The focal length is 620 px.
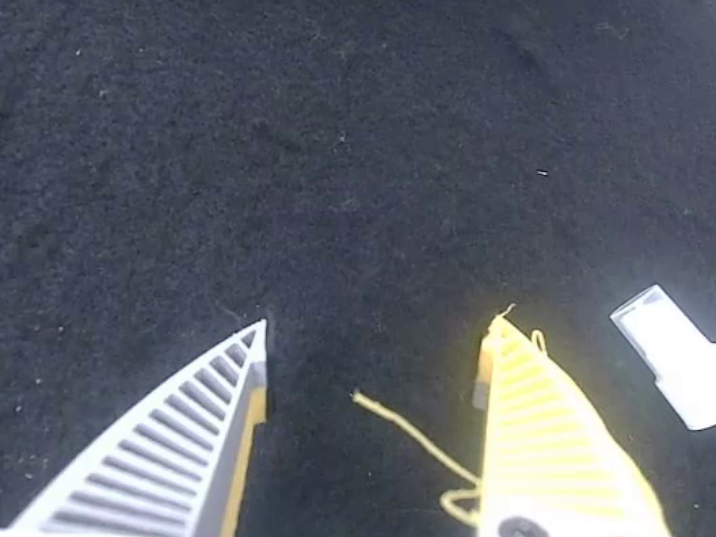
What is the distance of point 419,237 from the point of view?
0.19m

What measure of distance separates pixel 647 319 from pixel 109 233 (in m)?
0.16

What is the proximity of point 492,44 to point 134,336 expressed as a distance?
167mm

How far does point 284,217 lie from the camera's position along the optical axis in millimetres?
178

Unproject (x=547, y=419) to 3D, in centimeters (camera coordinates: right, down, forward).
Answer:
(3.2, 2.5, 10.6)

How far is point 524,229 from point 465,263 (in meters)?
0.03

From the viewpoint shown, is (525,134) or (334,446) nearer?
(334,446)

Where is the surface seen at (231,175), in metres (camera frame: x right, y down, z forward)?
(-0.037, -0.027, 0.177)

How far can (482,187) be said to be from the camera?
20.5 cm

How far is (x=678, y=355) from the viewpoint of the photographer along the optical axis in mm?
193

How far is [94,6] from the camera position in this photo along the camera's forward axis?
0.600 feet

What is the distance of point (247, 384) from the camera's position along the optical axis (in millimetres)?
114

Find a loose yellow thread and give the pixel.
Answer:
(410, 430)

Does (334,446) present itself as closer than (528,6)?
Yes

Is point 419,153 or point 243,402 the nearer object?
point 243,402

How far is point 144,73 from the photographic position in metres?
0.18

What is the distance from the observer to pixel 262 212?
177 mm

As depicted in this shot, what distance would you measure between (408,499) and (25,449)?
92 mm
